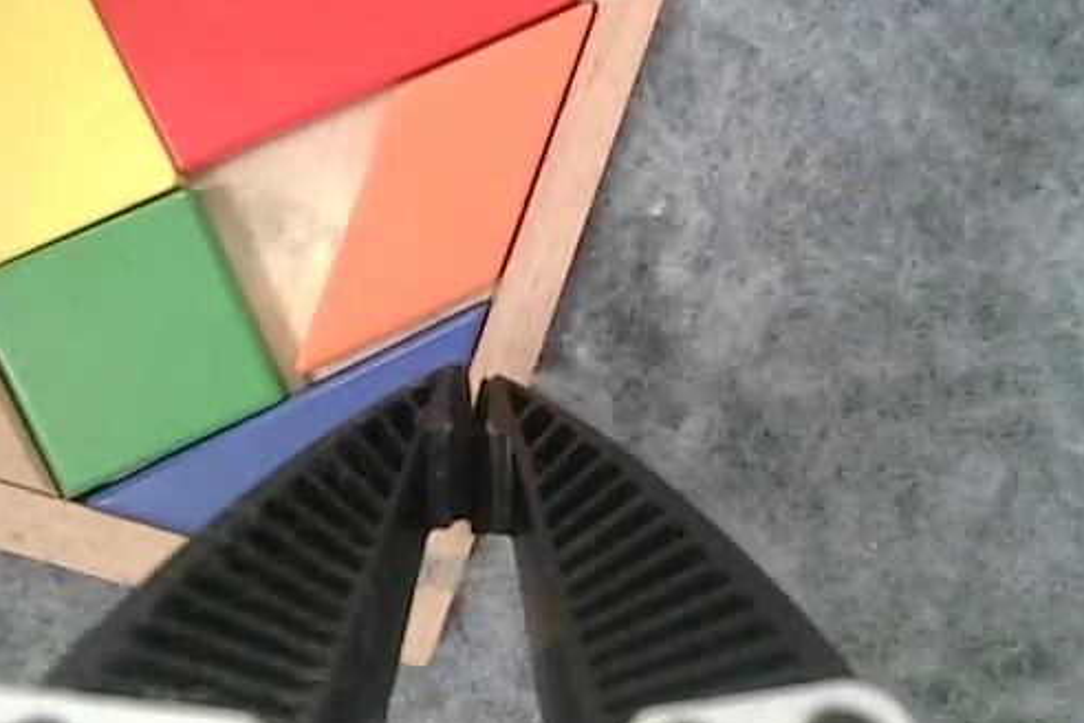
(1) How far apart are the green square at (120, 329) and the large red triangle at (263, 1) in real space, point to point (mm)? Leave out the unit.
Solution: 54
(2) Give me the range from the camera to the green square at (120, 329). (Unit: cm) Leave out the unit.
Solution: 15.0
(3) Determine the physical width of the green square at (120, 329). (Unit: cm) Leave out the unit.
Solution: 3.5
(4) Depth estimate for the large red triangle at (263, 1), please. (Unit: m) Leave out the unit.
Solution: 0.153
